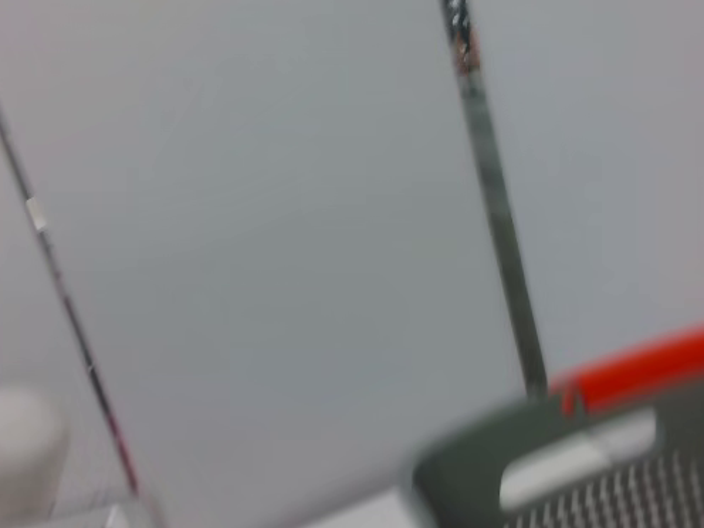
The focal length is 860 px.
Camera-to-surface at (409, 268) range?
1. 58 inches
2. 32 inches
2

What's the range from the camera to the surface at (68, 500)?
1. 30 inches
2. 55 inches
1

Depth of the surface at (127, 286) from the viewer?
1. 10 inches
2. 29 inches
3. 14 inches
4. 20 inches
2

Is the surface at (460, 34) out past 70 inches from the camera?
1. Yes
2. No
2

the depth at the surface at (202, 513)?
1. 16 inches
2. 8 inches
3. 32 inches
3

Depth to the surface at (234, 288), please.
1. 14 inches
2. 44 inches
3. 30 inches
4. 20 inches
3

How far does the camera sit from the surface at (392, 334)?
1. 32 inches
2. 22 inches
1

Estimate the true distance between the surface at (460, 34) and the surface at (127, 286).
1. 30 inches
2. 10 inches
3. 21 inches
4. 14 inches
4

